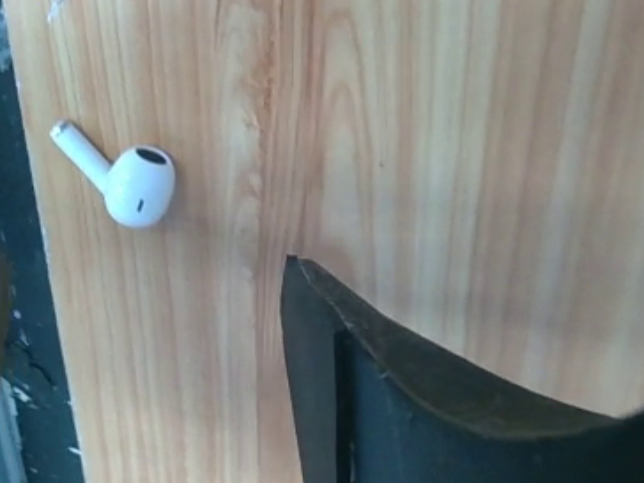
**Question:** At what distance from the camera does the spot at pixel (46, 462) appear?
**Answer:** 276 mm

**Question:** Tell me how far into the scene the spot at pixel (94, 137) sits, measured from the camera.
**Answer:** 171 mm

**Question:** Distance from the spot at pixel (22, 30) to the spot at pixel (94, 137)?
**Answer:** 29 mm

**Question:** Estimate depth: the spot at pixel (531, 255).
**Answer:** 170 mm

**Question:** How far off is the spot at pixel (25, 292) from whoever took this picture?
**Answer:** 232 mm

